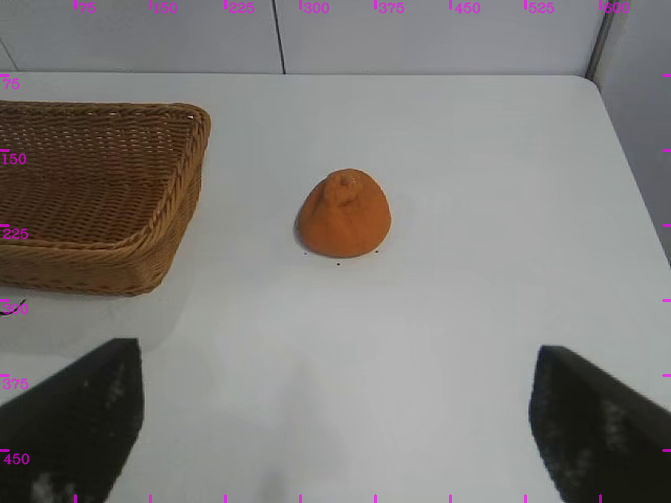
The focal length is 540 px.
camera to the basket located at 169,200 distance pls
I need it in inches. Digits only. 16.4
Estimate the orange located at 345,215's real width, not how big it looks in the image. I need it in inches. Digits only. 3.3
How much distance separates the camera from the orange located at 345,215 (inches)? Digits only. 17.3
